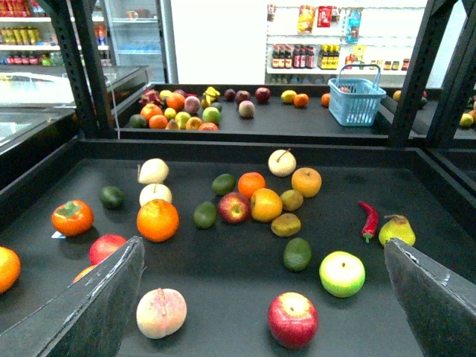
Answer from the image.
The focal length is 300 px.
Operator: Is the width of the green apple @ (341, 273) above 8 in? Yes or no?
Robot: No
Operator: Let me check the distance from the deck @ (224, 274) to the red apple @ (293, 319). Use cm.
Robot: About 19 cm apart.
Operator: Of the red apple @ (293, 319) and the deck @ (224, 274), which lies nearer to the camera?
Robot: The red apple is in front.
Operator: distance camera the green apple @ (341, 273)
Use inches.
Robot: It's 22 in away.
